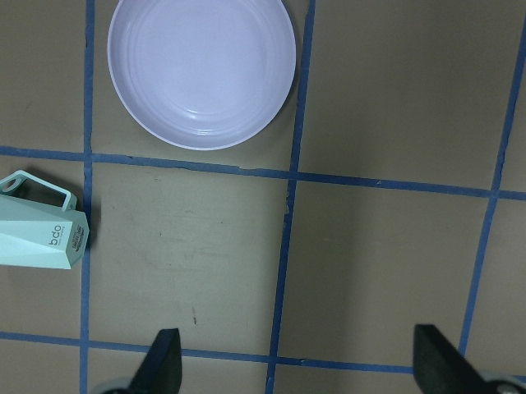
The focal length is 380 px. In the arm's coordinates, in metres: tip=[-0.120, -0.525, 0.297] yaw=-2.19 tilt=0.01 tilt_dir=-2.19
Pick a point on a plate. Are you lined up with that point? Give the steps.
Plate: pixel (201, 69)
Going straight down, the gripper lands at: (274, 217)
Offset right in the picture ≈ -0.079 m
Offset up in the picture ≈ 0.172 m
Picture right, in the arm's axes = (cos(yaw), sin(yaw)) = (cos(-2.19), sin(-2.19)) = (-0.580, -0.814)
Picture up, in the arm's axes = (-sin(yaw), cos(yaw)) = (0.814, -0.580)
Move = offset right × picture right + offset up × picture up = -0.079 × (-0.580, -0.814) + 0.172 × (0.814, -0.580) = (0.186, -0.035) m
New position = tip + move = (-0.120, -0.525) + (0.186, -0.035) = (0.066, -0.560) m
Distance to move = √(0.186² + (-0.035)²) = 0.189 m
Lined up (within 0.02 m)? 0.189 ≥ 0.02, so no
